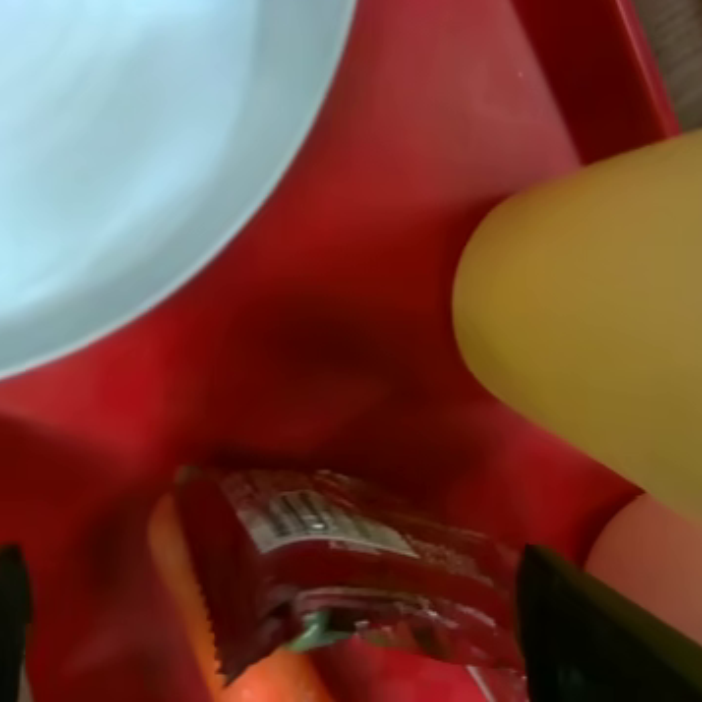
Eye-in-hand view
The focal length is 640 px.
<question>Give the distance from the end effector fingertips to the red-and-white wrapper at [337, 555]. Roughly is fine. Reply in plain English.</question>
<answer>Distance from the fingertips to the red-and-white wrapper at [337, 555]: 13 millimeters.</answer>
